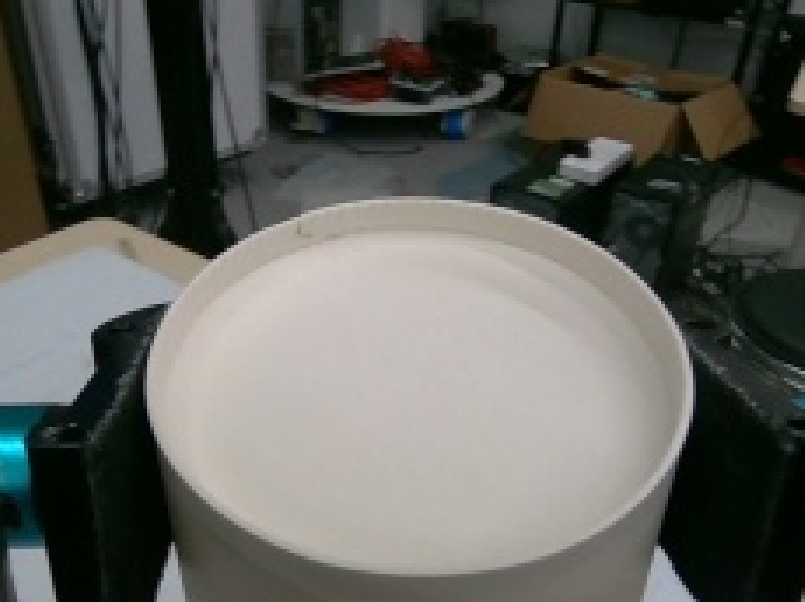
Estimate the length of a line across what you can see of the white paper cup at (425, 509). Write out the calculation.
Actual span ≈ 4.9 cm
Edge pixels: (173, 509), (659, 509)
Span in the image = 659 − 173 = 486 px
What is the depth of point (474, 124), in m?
3.042
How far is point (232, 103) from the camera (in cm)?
263.6
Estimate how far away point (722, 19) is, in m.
2.671
